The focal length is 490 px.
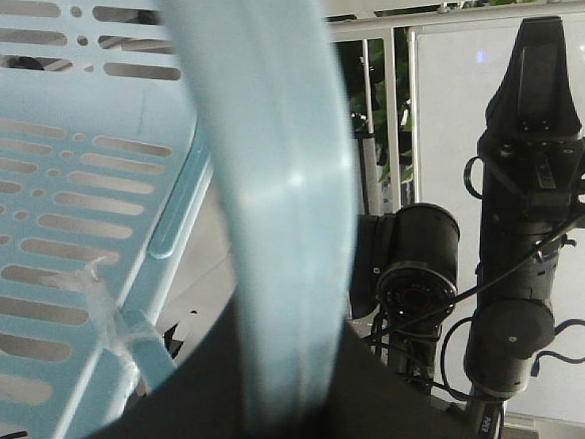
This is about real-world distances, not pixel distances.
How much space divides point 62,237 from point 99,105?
103mm

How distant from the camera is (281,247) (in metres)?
0.061

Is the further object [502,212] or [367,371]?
[502,212]

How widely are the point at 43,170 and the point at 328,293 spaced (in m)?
0.295

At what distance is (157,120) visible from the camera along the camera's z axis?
1.099 feet

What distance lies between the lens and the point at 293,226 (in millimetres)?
61

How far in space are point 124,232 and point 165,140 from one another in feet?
0.268

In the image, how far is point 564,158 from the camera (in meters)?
0.328

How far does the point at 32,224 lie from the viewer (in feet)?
0.927

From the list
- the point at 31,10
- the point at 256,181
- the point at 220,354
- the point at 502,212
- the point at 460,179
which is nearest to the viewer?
the point at 256,181

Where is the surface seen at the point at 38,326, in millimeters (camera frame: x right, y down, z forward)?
(-123, 51, 243)

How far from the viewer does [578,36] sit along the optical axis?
94.4 cm

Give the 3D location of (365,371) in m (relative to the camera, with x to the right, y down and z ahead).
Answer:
(0.011, 0.024, 0.080)

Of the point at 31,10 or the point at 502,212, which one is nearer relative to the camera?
the point at 31,10

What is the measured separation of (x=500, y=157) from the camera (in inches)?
13.51

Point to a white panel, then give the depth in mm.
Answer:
(438,122), 1077 mm

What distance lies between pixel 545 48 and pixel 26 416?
1.118ft

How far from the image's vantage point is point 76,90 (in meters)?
0.326
